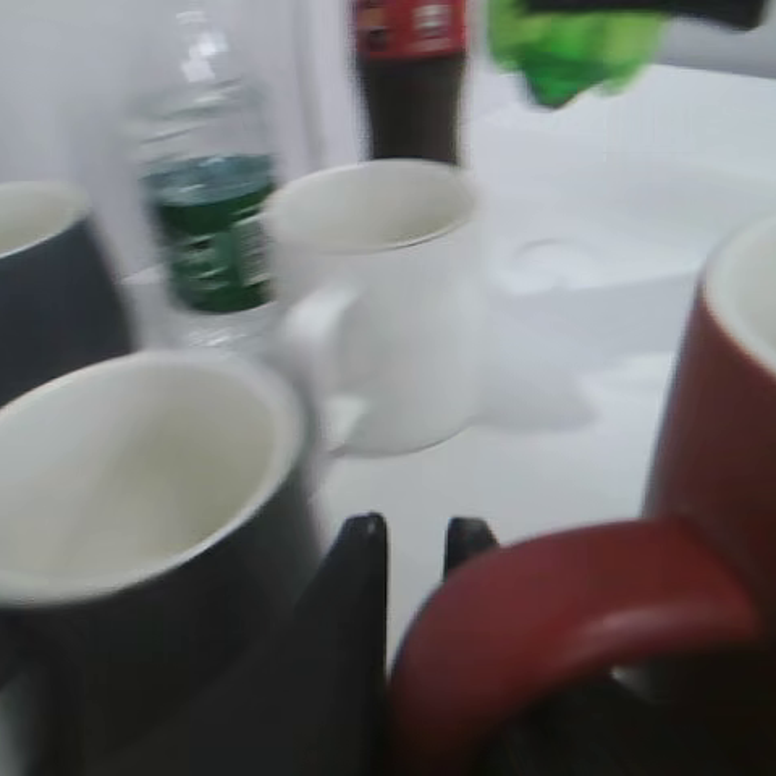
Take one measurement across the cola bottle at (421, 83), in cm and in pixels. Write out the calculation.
True span ~ 5.1 cm
Edge pixels: (359, 83), (463, 83)
Apparent span = 463 - 359 = 104 px
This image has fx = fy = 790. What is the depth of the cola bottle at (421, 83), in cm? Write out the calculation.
Distance = focal length * true span / apparent span = 790 * 5.1 / 104 = 38.7 cm
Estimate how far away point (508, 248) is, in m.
0.453
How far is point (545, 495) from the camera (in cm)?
28.2
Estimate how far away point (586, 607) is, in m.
0.069
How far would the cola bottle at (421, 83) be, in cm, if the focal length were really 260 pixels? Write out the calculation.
Distance = focal length * true span / apparent span = 260 * 5.1 / 104 = 12.8 cm
